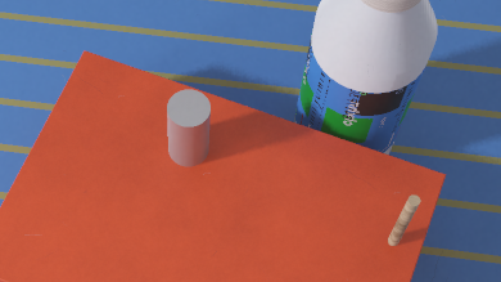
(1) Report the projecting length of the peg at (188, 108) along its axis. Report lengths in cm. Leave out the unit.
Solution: 3.6
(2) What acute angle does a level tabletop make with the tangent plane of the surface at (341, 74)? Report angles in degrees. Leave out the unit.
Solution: 90
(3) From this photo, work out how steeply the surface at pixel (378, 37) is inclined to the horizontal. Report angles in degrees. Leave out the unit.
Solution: 63
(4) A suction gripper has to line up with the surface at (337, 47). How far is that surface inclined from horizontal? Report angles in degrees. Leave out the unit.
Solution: 63
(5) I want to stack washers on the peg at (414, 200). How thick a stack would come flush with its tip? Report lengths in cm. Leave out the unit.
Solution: 4.1
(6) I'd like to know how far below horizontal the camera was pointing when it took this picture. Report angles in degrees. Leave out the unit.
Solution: 60
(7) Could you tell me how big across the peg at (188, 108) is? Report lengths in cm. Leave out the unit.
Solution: 1.9
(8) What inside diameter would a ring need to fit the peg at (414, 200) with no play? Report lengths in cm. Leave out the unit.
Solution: 0.5
